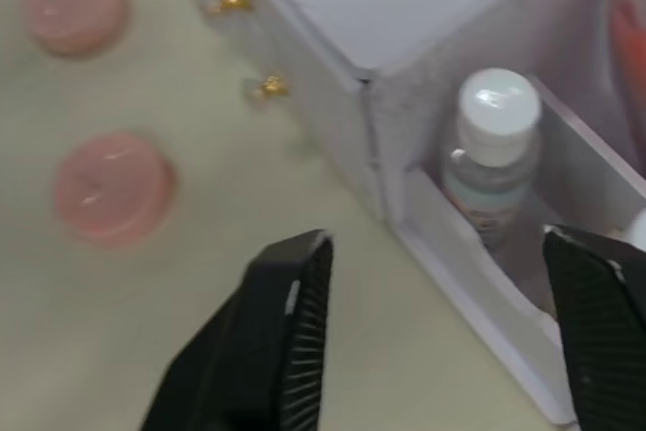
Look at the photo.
<question>Provide the 3D position vector of the round pink compact in the camera's frame, axes x right, y down, z forward, in inches.</question>
<answer>[-5.2, -0.2, 11.3]</answer>
<question>What are the coordinates, in inches, of the gold knob in a camera-centered frame with axes x right, y down, z forward?</question>
<answer>[-2.3, -2.8, 8.6]</answer>
